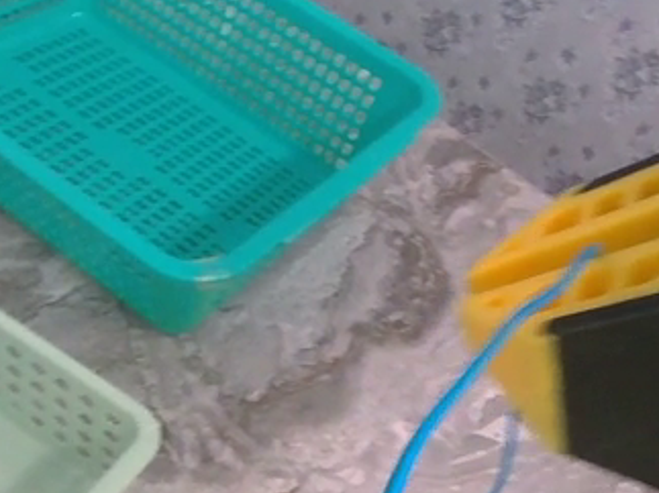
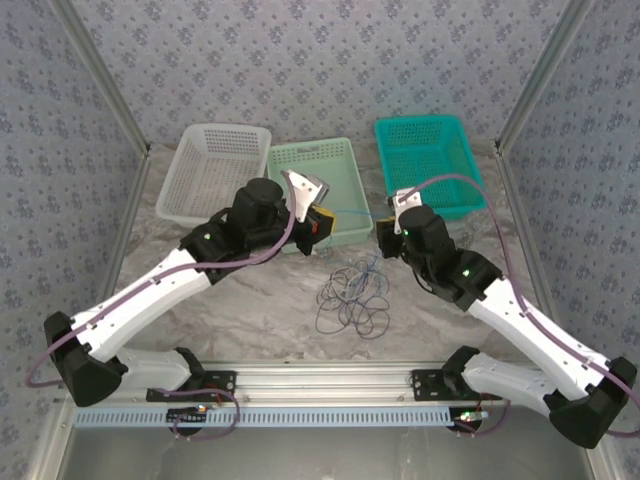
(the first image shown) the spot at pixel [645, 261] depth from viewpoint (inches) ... 6.5
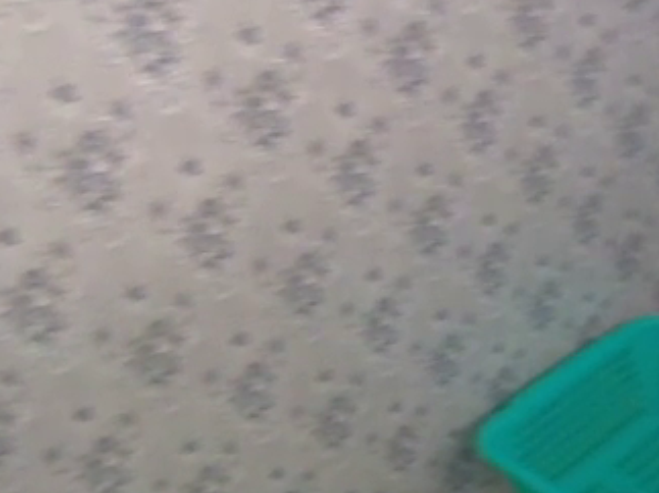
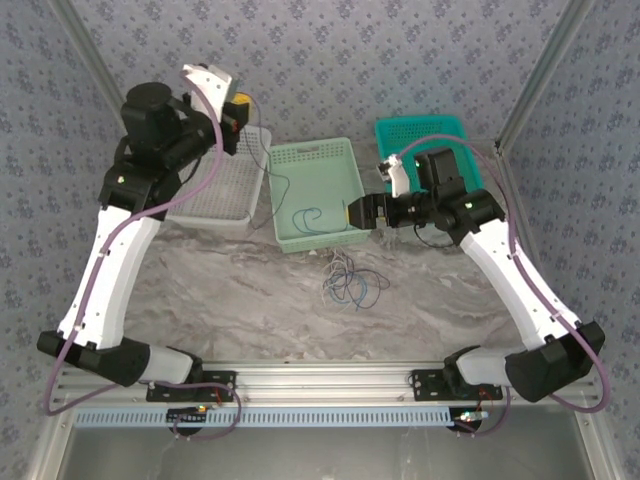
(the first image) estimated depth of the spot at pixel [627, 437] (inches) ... 6.6
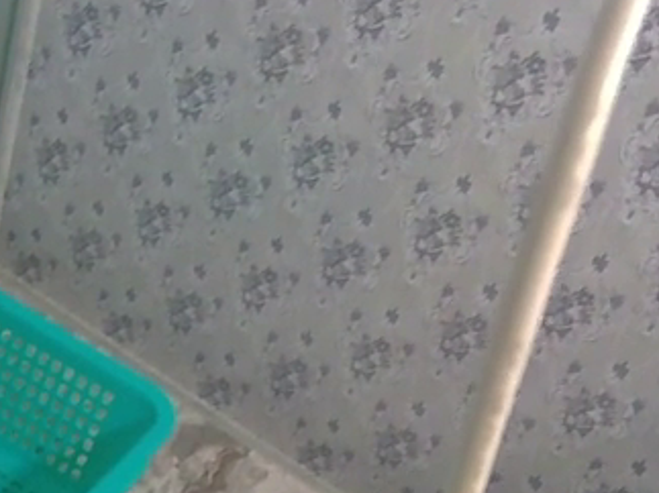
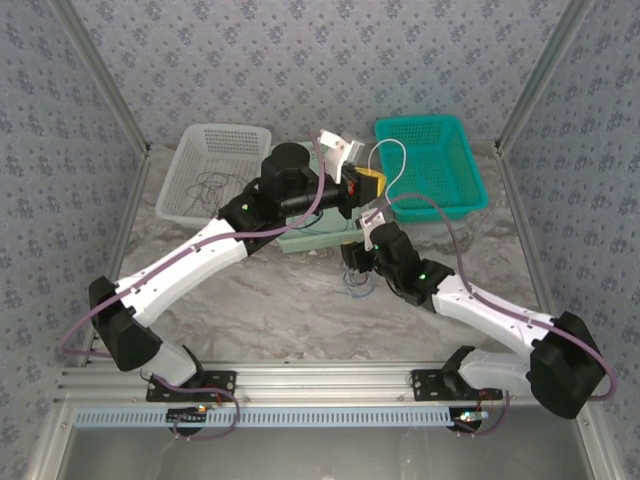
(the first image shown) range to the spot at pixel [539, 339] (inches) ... 6.4
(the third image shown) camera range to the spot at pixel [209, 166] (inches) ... 20.1
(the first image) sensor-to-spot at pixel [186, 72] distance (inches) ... 25.8
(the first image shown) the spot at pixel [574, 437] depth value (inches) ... 6.8
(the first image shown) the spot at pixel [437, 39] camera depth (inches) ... 30.0
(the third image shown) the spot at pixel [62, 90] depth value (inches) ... 17.8
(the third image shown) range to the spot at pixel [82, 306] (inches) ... 19.4
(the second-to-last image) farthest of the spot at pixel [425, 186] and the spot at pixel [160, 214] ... spot at pixel [160, 214]
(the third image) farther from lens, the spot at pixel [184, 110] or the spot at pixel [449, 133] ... spot at pixel [449, 133]
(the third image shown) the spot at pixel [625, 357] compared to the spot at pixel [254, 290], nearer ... spot at pixel [254, 290]
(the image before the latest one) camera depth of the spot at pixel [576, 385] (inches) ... 24.3
